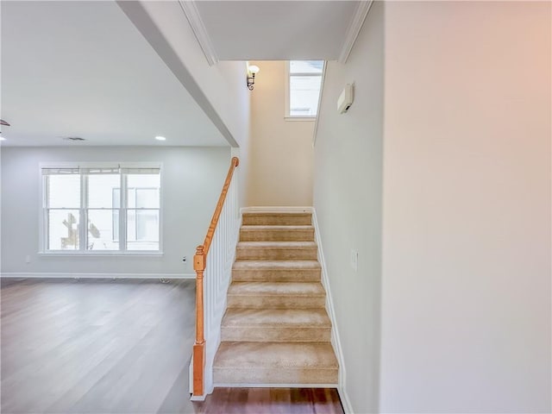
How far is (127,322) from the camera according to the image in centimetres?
307

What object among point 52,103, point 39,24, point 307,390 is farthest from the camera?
point 52,103

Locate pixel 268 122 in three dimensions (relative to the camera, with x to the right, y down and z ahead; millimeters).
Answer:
(-135, -1549, 4777)

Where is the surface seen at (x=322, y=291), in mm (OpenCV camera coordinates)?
(454, 827, 2551)

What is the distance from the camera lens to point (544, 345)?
1252 mm

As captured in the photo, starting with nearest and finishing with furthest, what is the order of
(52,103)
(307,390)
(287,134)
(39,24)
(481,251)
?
(481,251) < (39,24) < (307,390) < (52,103) < (287,134)

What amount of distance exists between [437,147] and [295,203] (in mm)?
3564

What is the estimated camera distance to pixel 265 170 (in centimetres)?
473

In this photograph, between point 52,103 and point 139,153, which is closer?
point 52,103

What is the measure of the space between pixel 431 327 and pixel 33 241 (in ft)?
21.5

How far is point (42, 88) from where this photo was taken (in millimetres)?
2318

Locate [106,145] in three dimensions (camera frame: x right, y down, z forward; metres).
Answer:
(-3.15, -1.15, 4.82)

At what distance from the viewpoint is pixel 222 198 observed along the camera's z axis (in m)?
2.51

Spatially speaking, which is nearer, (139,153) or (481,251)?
(481,251)

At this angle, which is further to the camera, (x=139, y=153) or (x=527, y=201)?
(x=139, y=153)

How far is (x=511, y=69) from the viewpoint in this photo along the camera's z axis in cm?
124

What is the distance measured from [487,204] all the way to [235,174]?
2.62m

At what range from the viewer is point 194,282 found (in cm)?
463

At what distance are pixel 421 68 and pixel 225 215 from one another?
205 cm

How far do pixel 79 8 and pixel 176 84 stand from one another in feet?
2.98

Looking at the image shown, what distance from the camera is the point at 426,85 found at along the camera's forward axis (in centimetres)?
123

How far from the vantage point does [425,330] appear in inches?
48.8

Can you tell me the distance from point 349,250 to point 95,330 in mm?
2935
